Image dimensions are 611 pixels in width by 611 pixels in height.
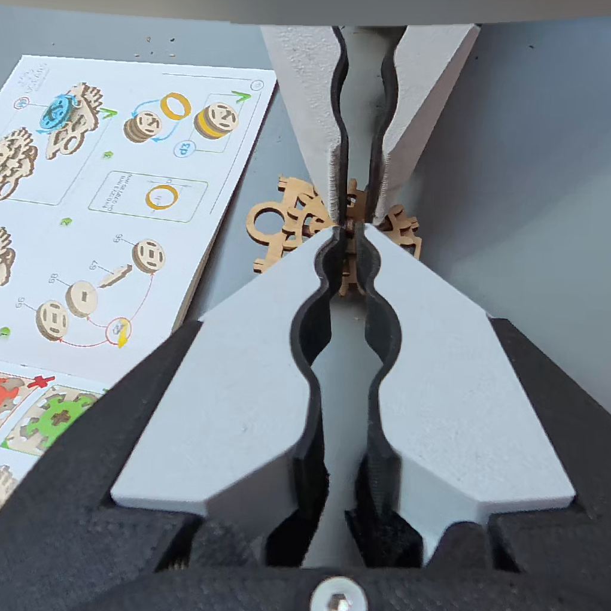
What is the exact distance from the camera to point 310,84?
0.444 feet

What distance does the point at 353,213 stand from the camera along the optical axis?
15.8 cm

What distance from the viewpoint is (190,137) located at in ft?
0.715

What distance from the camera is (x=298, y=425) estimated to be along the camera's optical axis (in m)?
0.076

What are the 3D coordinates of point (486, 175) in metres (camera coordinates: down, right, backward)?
(-0.052, 0.072, -0.181)

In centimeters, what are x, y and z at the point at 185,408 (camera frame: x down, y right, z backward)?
(1.6, -1.9, -8.1)

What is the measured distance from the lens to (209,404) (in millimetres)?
81

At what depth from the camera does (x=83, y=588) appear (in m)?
0.061

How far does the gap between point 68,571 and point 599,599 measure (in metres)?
0.061

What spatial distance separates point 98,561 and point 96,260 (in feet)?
0.507

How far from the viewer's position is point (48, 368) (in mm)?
187

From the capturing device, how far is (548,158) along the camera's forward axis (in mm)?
179

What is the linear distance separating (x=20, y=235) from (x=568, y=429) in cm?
21.6

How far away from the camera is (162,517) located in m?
0.067

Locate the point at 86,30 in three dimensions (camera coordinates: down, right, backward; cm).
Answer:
(-14.9, -11.6, -26.2)

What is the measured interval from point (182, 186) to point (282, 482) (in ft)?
0.530
